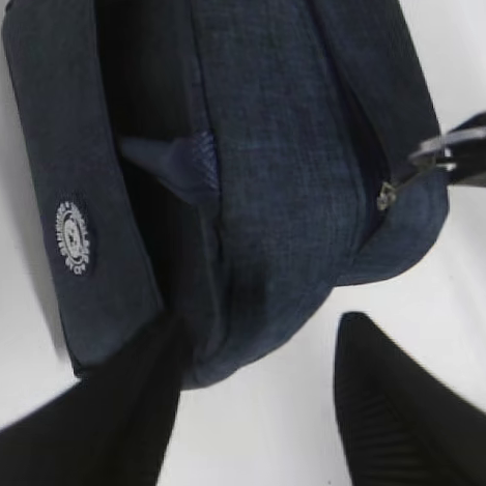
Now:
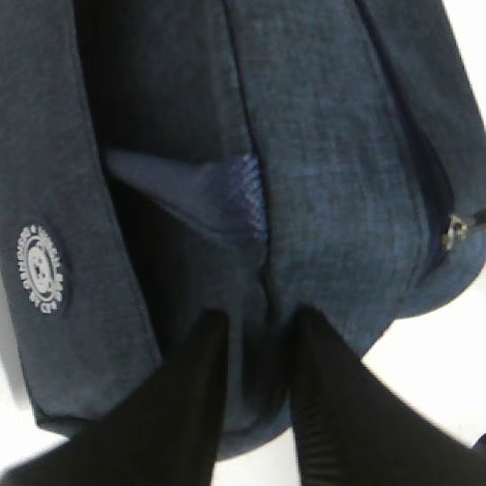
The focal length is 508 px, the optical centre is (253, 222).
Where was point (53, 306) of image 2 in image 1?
[83, 267]
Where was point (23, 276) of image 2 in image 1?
[60, 244]
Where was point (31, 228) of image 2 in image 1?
[66, 204]
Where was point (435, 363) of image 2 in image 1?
[451, 352]
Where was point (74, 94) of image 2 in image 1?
[95, 95]
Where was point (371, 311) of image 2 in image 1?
[317, 259]
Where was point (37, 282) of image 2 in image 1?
[71, 249]
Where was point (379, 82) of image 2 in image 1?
[329, 78]
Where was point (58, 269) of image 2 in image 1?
[85, 236]
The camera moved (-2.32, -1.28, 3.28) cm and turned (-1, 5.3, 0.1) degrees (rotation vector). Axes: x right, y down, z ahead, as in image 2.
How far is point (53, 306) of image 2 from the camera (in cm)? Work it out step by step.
In image 1: (83, 267)
Lens distortion: small
Corrected for the turn = (83, 267) rotated by (1, -5.3, -0.1) degrees = (29, 260)
Shift in y = 260 - 306 = -46 px
Pixels from centre = 260 - 222 = 38 px
Depth = (focal length · move down - pixels from centre · move ahead) / shift = (508 · (-1.28) - 38 · 3.28) / (-46) = (-650.24 - 124.64) / (-46) = -774.88 / (-46) = 16.8 cm
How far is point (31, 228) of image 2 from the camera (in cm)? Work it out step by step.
In image 1: (66, 204)
Lens distortion: small
Corrected for the turn = (66, 204) rotated by (1, -5.3, -0.1) degrees = (10, 195)
Shift in y = 195 - 228 = -33 px
Pixels from centre = 195 - 222 = -27 px
Depth = (focal length · move down - pixels from centre · move ahead) / shift = (508 · (-1.28) - (-27) · 3.28) / (-33) = (-650.24 - (-88.56)) / (-33) = -561.68 / (-33) = 17.0 cm
